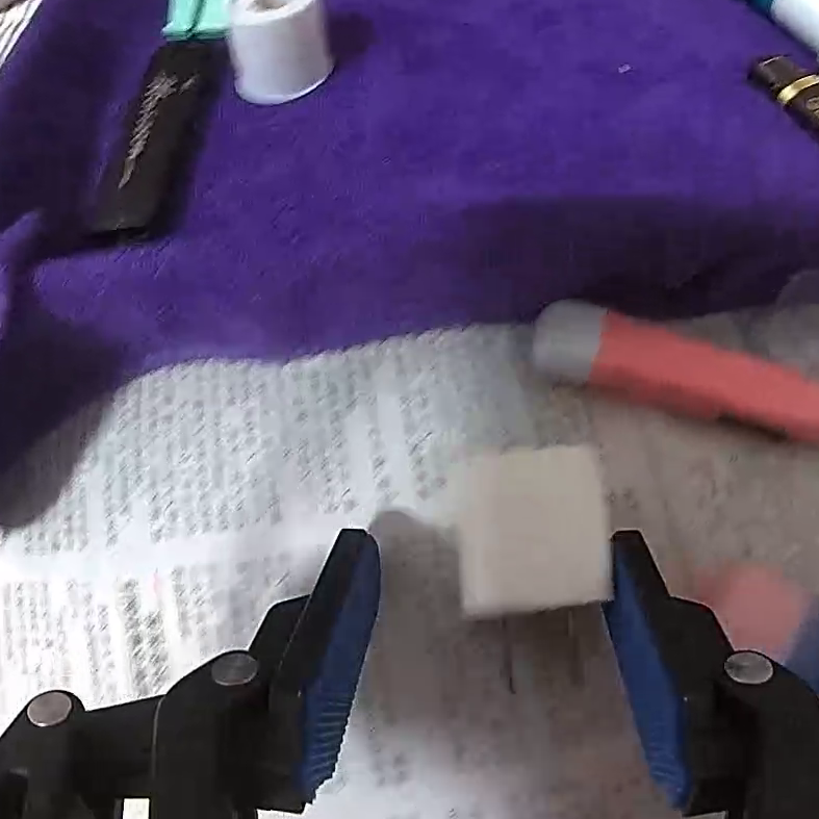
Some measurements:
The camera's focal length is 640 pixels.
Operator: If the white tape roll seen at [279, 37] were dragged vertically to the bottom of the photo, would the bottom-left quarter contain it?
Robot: yes
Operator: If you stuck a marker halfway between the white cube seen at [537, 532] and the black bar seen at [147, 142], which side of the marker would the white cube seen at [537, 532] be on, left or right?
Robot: right
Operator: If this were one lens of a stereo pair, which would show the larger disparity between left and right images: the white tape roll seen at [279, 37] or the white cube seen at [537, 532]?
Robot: the white cube
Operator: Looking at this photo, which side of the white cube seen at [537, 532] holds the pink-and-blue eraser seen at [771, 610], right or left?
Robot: right
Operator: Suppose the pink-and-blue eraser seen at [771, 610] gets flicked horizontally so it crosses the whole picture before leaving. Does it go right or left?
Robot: left
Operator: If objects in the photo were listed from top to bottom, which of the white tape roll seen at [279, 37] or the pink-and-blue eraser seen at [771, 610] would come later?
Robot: the pink-and-blue eraser
